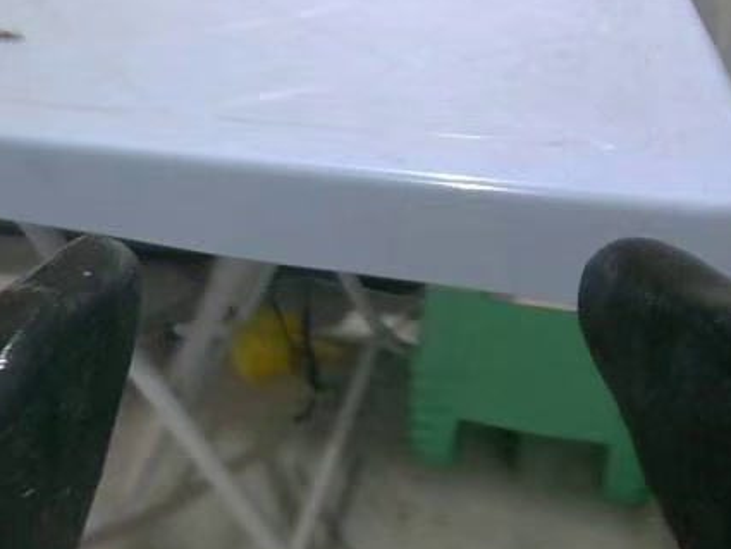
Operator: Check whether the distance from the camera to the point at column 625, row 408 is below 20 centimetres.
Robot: yes
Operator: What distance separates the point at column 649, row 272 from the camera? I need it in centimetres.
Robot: About 9.0 centimetres from the camera.
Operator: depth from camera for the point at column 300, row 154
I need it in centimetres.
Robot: 26.4 centimetres.
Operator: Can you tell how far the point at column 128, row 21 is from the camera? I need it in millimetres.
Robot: Roughly 397 millimetres.
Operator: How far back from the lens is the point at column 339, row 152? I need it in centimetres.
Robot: I'd say 26.5 centimetres.
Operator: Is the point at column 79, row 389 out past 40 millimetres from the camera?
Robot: yes
